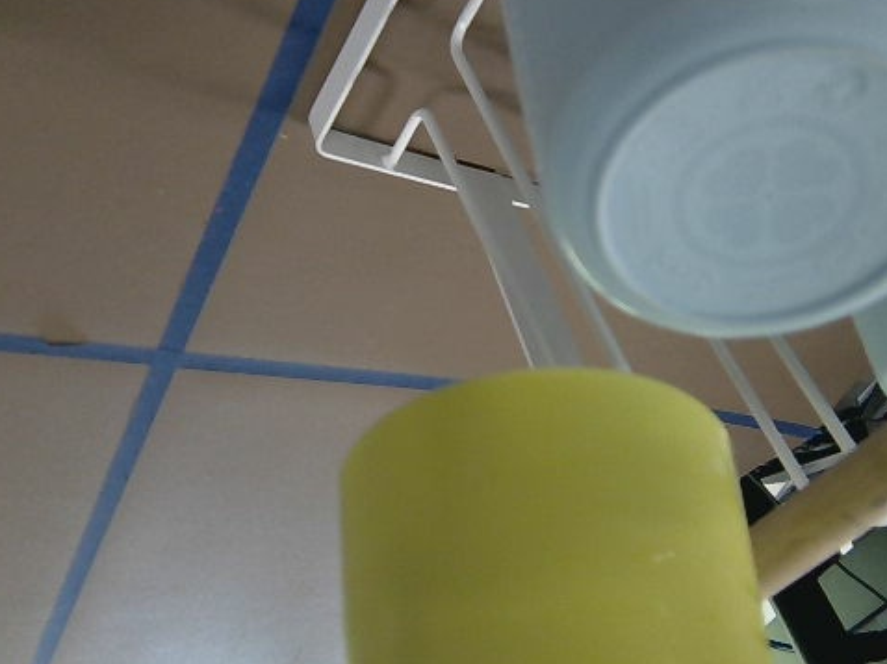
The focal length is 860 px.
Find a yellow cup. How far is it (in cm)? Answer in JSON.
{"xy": [550, 585], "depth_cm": 10.2}
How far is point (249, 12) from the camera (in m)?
0.240
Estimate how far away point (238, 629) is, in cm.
55.4
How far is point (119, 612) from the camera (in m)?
0.493
